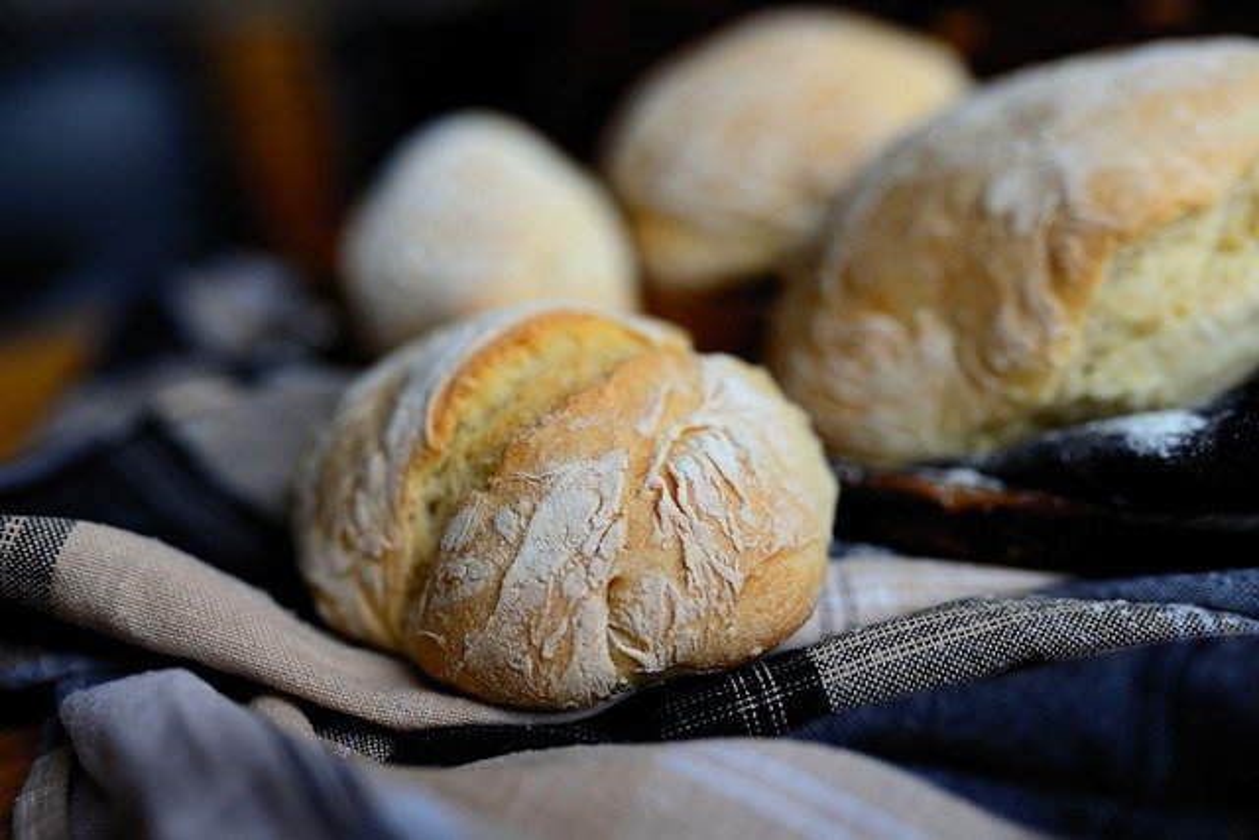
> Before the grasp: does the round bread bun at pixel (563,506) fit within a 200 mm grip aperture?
Yes
